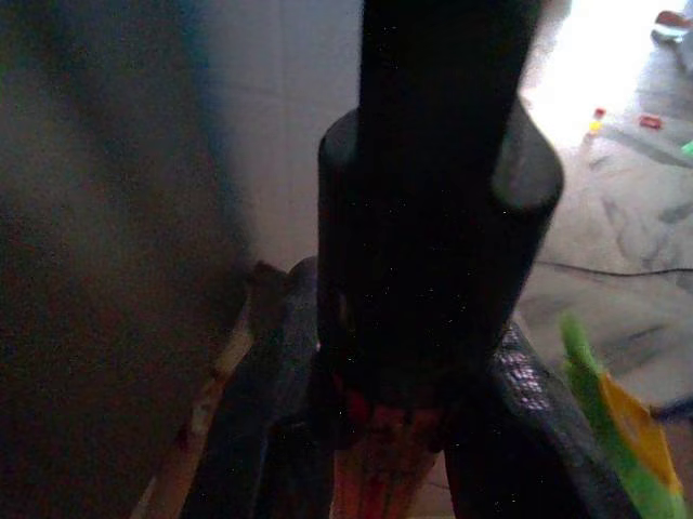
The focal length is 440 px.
Q: The spot at pixel (386, 454) — depth? I need it in inches.
A: 3.0 inches
Q: In this image, which is closer: the spot at pixel (575, 301) or the spot at pixel (74, 182)?
A: the spot at pixel (74, 182)
Q: What's the depth of the spot at pixel (550, 155) in this frame? I need it in inches.
A: 2.3 inches
Q: How far from the spot at pixel (386, 454) is the spot at pixel (550, 155)? I need it in inches.
A: 2.2 inches
Q: Next: the spot at pixel (25, 202) or the spot at pixel (665, 308), which is closer to the camera?
A: the spot at pixel (25, 202)
Q: How far from the camera would you say the spot at pixel (591, 296) is? I need it in inches.
A: 40.1 inches
